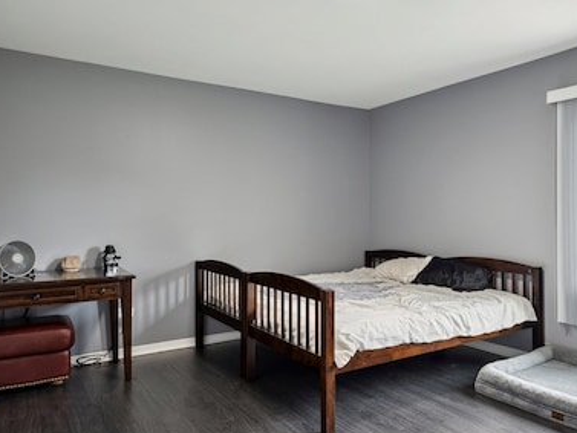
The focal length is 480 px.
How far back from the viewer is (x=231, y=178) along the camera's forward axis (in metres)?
4.55

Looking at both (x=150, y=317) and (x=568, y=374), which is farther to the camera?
(x=150, y=317)

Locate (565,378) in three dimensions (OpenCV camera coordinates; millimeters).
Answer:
(1831, 1070, 3013)

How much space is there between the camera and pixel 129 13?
296 cm

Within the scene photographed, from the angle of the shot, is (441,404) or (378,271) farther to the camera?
(378,271)

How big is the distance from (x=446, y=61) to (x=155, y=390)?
3213 millimetres

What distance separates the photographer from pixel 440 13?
283 cm

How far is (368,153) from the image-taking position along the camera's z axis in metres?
5.42

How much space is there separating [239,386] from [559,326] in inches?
94.9

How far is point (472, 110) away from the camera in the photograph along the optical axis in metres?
4.16

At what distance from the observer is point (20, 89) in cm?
374

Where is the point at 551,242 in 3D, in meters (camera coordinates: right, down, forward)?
(2.01, 0.20, 3.52)

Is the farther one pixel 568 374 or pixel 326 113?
pixel 326 113

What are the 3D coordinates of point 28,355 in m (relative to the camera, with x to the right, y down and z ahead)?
(-1.66, 0.90, 3.20)

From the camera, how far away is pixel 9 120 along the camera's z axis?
146 inches

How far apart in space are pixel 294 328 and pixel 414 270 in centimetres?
182

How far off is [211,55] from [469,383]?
3018 millimetres

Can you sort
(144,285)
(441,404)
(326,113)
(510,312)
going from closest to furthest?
(441,404) → (510,312) → (144,285) → (326,113)

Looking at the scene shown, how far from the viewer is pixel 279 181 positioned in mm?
4812

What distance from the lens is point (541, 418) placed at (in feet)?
8.57

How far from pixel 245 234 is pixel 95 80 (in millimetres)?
1804

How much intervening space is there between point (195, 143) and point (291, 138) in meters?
1.01

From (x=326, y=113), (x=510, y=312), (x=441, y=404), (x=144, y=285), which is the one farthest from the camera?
(x=326, y=113)
